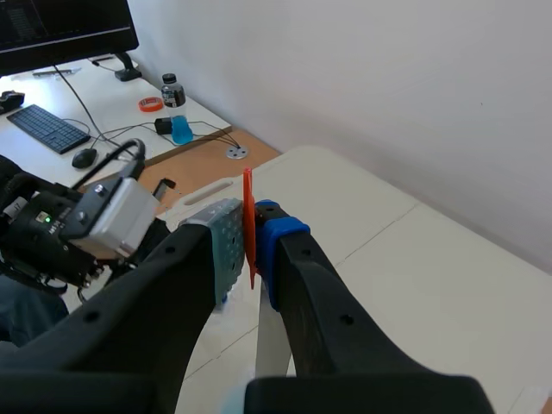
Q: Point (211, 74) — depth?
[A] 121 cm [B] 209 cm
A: [A]
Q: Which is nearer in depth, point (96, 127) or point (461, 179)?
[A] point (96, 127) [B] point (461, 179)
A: [B]
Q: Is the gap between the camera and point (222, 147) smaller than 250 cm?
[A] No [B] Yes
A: [B]
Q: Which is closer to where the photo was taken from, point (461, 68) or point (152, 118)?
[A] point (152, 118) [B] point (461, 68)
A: [B]
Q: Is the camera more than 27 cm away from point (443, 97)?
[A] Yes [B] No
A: [A]
